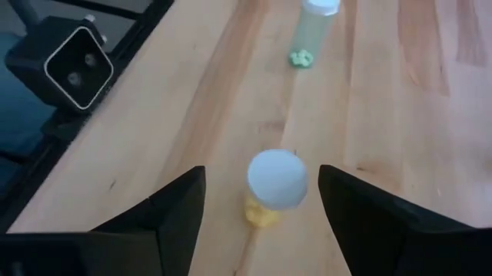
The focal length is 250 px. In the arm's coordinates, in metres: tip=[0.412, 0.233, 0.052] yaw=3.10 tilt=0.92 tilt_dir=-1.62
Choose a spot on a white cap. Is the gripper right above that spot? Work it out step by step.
White cap: pixel (277, 179)
Where the gripper would land: (268, 177)
Gap right in the picture ~ 0.003 m
Gap up in the picture ~ -0.004 m
Picture right, in the arm's axes = (cos(yaw), sin(yaw)) = (cos(3.10), sin(3.10)) = (-0.999, 0.042)
Picture up, in the arm's axes = (-sin(yaw), cos(yaw)) = (-0.042, -0.999)
Move = gap right * picture right + gap up * picture up = 0.003 * (-0.999, 0.042) + (-0.004) * (-0.042, -0.999) = (-0.003, 0.004) m
Target = tip + move = (0.412, 0.233) + (-0.003, 0.004) = (0.409, 0.237) m
Distance to move = sqrt((-0.003)**2 + 0.004**2) = 0.005 m
Lined up (within 0.02 m)? 0.005 < 0.02, so yes
